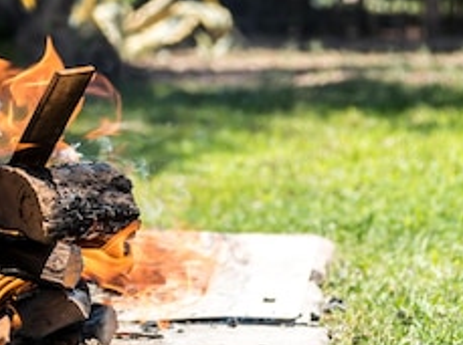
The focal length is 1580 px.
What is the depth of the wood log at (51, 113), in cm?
355.7
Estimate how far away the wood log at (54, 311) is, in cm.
338.1
